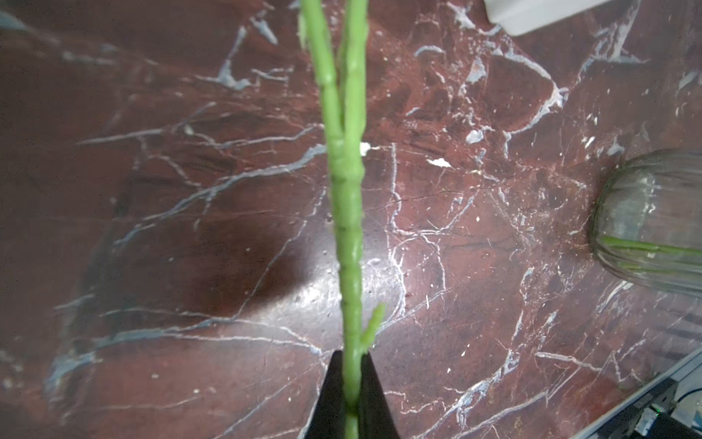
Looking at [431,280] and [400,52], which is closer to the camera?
[400,52]

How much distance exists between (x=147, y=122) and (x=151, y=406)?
0.109 meters

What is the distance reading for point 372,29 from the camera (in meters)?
0.110

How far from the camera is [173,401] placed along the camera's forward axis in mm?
111

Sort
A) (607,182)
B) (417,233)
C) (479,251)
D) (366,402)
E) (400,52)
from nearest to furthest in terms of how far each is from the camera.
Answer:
(366,402), (400,52), (417,233), (479,251), (607,182)

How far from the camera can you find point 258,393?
0.412 feet

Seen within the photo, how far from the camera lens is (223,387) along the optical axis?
0.118 metres

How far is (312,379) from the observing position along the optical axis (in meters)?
0.137

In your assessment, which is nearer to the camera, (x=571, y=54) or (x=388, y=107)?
(x=388, y=107)

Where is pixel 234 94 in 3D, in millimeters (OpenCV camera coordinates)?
(-44, -45, 95)

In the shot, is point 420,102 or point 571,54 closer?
point 420,102

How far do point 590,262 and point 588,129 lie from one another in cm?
11.5

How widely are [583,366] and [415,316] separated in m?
0.251

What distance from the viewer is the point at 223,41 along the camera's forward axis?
90 mm

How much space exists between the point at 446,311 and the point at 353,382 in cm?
11.0

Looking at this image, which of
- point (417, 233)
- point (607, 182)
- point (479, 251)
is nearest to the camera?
point (417, 233)

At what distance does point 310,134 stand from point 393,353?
12.9cm

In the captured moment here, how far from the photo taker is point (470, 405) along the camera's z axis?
201 mm

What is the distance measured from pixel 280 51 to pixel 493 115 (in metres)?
0.122

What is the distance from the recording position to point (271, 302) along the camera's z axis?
0.118 metres

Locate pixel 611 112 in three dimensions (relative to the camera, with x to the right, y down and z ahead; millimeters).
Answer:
(201, -78, 194)

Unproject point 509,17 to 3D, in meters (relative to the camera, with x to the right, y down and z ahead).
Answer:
(0.080, -0.096, 0.126)

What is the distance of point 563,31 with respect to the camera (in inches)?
6.13
